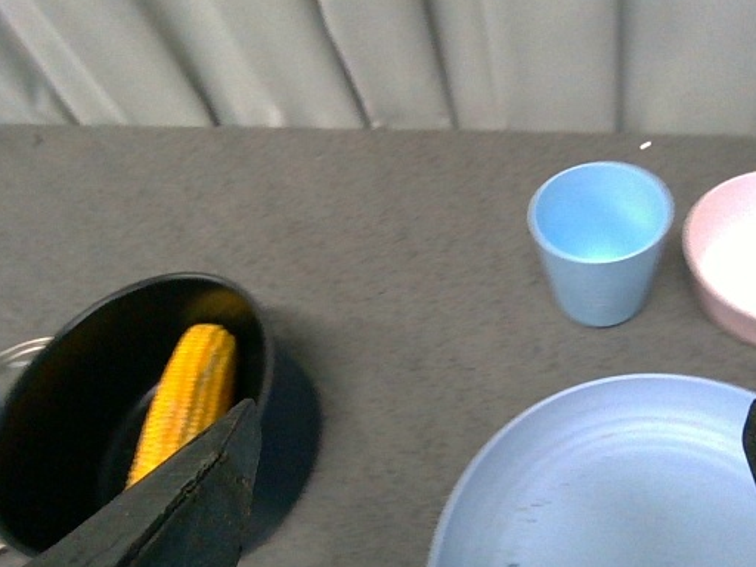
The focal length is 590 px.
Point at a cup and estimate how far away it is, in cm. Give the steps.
Position in the image: (598, 216)
Edge pixels: (567, 314), (617, 163)
Size in pixels = √((617 − 567)² + (314 − 163)²) = 159 px
Real size ≈ 9.8 cm
Depth = focal length × real size / size in pixels = 590 × 9.8 / 159 = 36.4 cm
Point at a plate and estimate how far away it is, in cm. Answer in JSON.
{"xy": [606, 513], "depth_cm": 30.9}
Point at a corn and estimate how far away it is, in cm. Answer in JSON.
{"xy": [195, 390], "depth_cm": 37.0}
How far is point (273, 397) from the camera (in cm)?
31.4
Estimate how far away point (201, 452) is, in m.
0.083
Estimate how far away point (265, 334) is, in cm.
32.6
